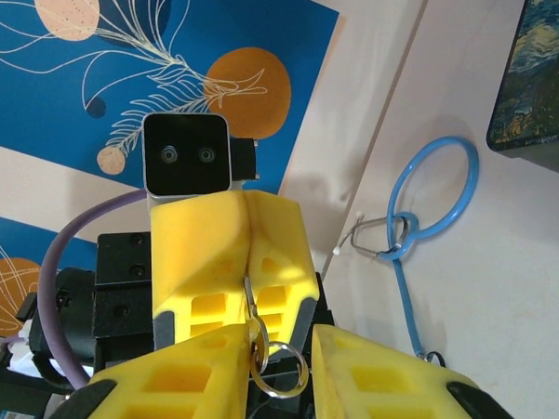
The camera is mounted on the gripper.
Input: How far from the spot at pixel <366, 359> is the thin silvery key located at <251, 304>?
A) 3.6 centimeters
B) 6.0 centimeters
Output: A)
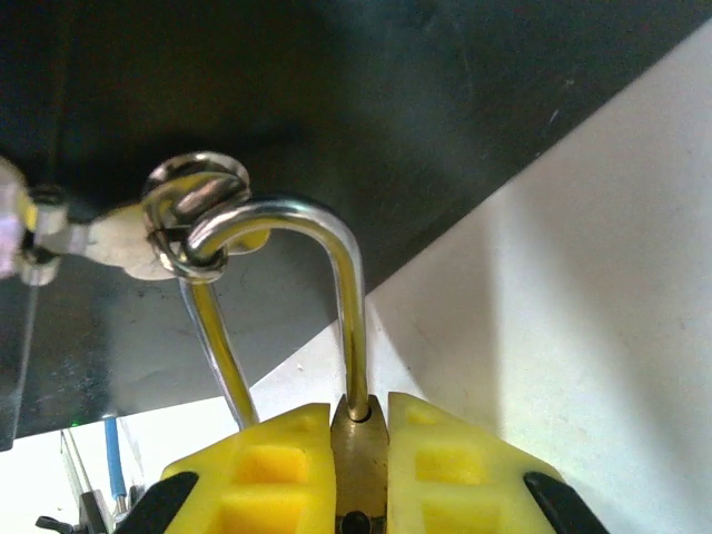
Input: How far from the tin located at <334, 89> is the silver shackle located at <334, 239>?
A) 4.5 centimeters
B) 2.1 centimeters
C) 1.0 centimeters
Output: B)
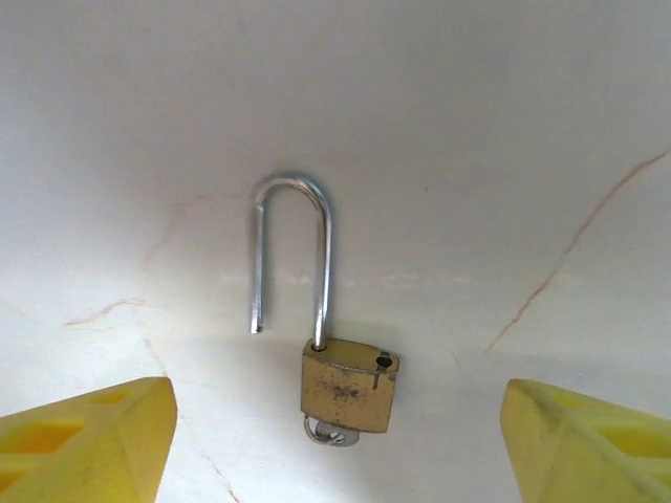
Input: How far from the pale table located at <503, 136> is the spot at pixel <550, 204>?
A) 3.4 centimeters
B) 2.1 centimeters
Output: B)
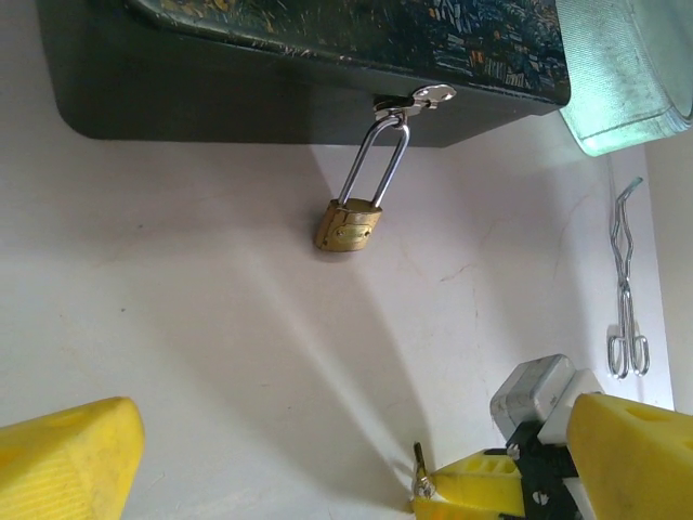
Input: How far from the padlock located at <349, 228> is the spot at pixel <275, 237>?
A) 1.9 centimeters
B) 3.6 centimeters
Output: B)
